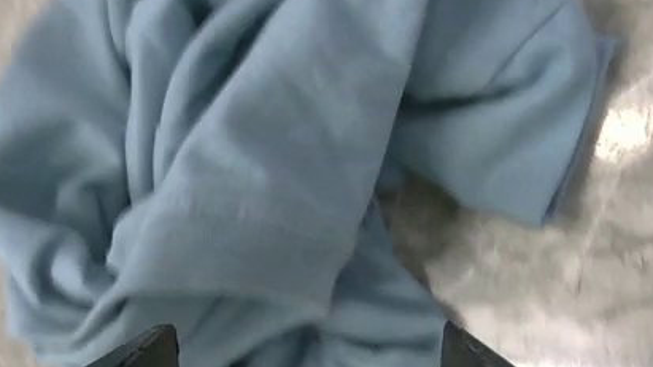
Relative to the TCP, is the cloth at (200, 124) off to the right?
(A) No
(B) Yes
(A)

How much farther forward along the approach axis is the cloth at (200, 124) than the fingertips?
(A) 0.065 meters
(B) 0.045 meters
(A)

